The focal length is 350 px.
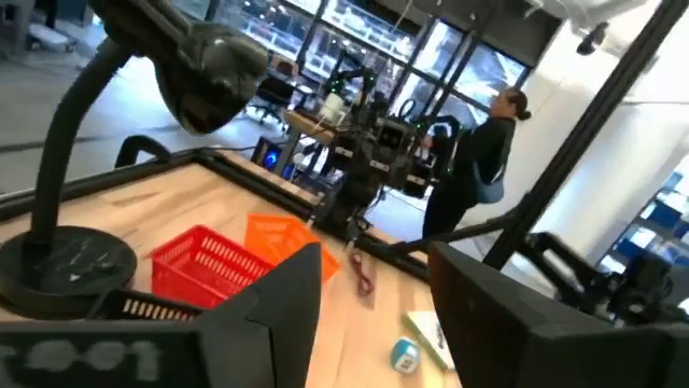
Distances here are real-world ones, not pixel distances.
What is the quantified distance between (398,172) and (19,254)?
51.3 cm

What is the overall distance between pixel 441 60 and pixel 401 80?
1.591 feet

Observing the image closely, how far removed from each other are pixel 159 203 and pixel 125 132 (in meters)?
2.813

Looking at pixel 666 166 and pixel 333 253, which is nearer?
pixel 333 253

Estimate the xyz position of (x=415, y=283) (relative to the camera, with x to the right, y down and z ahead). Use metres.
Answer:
(0.157, 0.200, 0.807)

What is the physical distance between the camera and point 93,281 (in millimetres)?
358

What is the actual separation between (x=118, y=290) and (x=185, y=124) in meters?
0.178

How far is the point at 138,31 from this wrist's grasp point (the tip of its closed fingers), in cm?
33.1

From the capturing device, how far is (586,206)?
3760 mm

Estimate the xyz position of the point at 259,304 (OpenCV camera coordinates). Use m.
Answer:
(-0.016, 0.020, 0.065)

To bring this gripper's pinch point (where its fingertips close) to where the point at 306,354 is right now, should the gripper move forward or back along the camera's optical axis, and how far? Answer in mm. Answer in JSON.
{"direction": "back", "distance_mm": 25}

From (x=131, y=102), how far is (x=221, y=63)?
390.9 cm

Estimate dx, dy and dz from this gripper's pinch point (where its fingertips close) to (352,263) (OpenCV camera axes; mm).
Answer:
(2, 122, 640)

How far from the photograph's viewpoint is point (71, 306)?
13.35 inches

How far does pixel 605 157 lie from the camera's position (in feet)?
12.205

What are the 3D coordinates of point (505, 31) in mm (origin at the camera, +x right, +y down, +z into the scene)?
(1809, -1893, 3948)

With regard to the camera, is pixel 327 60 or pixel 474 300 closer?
pixel 474 300

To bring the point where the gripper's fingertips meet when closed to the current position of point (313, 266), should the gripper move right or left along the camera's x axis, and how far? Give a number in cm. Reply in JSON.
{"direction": "left", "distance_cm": 1.8}

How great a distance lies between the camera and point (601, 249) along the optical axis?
3.579 m

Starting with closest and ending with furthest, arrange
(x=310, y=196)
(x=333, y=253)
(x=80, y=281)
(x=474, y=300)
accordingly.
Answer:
(x=474, y=300), (x=80, y=281), (x=333, y=253), (x=310, y=196)

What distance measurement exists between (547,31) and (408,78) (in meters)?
1.574

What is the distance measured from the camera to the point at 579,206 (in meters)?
3.801

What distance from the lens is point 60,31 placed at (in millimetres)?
3552

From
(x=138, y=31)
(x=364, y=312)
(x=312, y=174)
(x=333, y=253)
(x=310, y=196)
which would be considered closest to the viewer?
(x=138, y=31)

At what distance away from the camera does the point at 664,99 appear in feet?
11.301

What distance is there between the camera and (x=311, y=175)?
3244mm
